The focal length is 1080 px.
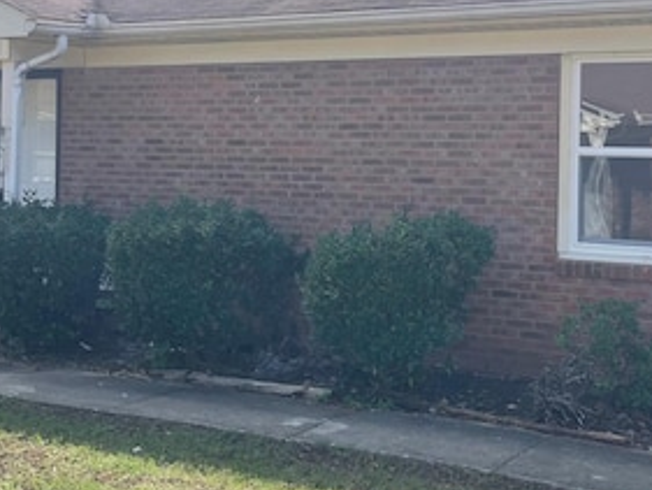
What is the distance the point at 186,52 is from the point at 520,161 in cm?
324

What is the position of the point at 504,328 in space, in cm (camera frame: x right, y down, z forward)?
(132, 61, 798)

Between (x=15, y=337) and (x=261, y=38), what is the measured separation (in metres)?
3.16

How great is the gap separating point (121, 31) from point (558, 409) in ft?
15.9

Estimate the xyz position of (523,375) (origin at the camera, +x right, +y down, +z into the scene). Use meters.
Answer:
(1.45, 0.95, 7.95)

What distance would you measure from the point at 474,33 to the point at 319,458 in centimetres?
342

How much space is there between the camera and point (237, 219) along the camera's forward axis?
27.2 ft

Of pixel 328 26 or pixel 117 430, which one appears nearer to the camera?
pixel 117 430

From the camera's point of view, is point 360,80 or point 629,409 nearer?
point 629,409

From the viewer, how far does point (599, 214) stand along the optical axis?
7.75m

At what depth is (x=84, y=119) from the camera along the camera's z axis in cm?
998

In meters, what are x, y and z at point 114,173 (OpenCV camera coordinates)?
(-1.90, -0.66, 9.87)

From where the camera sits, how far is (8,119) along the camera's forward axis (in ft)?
30.8

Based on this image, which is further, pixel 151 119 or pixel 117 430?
pixel 151 119

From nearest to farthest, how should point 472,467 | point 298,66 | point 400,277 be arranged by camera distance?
point 472,467
point 400,277
point 298,66

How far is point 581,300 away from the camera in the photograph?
7.67 m

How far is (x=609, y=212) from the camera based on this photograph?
7.73m

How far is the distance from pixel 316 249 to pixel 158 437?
1759 millimetres

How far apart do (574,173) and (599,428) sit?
1866mm

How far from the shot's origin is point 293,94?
883cm

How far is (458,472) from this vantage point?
5976 millimetres

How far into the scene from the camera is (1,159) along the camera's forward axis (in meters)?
9.70

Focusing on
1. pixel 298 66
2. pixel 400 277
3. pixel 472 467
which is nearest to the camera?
pixel 472 467
